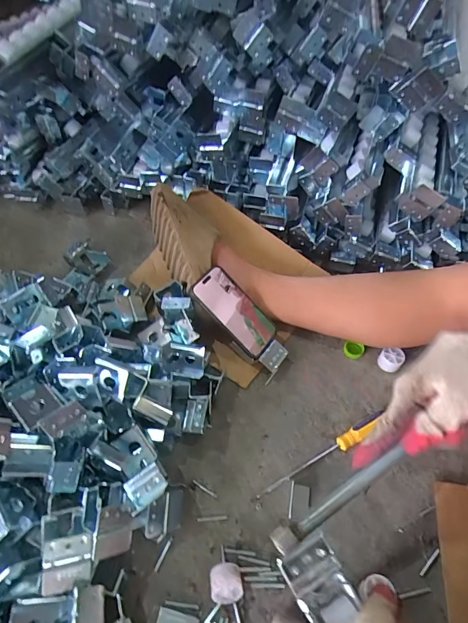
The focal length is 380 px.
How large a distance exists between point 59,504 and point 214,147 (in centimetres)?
59.6

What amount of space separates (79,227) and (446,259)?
716 mm

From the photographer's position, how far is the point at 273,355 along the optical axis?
1.937ft

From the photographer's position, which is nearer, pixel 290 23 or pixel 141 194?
pixel 290 23

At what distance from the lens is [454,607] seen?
415 mm

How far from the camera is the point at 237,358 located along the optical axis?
0.614 m

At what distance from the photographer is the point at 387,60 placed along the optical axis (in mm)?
533

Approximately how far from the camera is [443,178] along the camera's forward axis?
24.41 inches

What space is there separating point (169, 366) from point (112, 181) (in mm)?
459

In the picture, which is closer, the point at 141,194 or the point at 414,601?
the point at 414,601

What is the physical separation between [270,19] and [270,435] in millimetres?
649

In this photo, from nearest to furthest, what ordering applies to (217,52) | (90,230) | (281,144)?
1. (217,52)
2. (281,144)
3. (90,230)

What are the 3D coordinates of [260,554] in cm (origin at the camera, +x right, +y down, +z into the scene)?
(3.2, 29.2, 46.1)

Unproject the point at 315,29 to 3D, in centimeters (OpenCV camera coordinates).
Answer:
(13.1, -45.4, 61.6)

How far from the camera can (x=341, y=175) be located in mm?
656

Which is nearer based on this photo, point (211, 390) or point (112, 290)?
point (211, 390)

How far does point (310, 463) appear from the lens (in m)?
0.520

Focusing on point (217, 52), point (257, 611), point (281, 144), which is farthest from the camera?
point (281, 144)

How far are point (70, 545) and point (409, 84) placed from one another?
0.713 metres

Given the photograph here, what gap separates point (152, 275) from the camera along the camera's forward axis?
28.73 inches

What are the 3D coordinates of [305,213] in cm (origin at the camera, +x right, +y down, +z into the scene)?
(13.4, -18.3, 71.9)

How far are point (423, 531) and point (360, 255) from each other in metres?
0.436

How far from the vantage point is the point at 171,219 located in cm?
60.3
